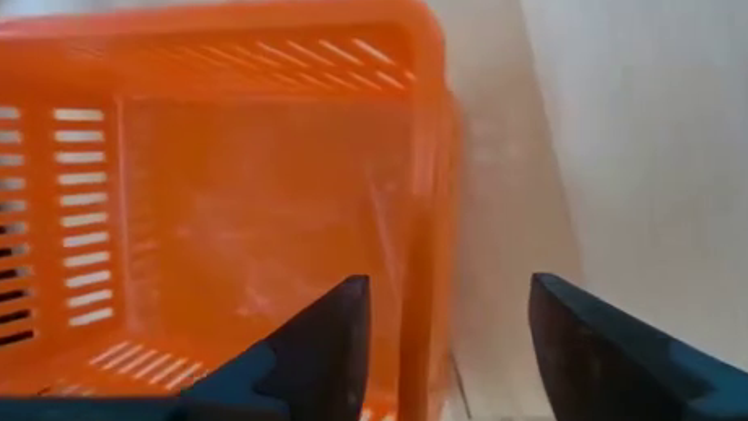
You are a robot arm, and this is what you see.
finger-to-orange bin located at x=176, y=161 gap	105mm.
